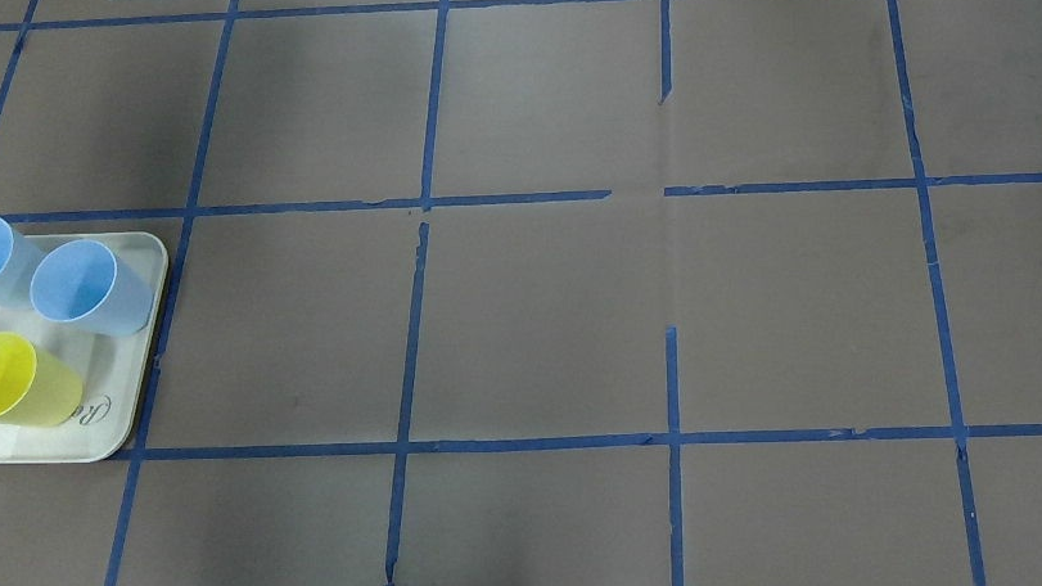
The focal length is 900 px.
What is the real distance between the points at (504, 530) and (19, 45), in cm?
77.2
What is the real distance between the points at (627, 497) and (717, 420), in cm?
10.2
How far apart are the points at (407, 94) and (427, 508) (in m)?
0.420
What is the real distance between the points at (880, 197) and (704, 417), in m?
0.272
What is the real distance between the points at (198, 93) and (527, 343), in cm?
46.4
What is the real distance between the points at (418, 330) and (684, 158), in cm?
30.6
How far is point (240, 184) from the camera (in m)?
0.913
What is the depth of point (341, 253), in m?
0.875
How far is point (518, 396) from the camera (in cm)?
80.7
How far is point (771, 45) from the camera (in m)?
0.947
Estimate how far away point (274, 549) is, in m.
0.766
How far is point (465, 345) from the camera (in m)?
0.831
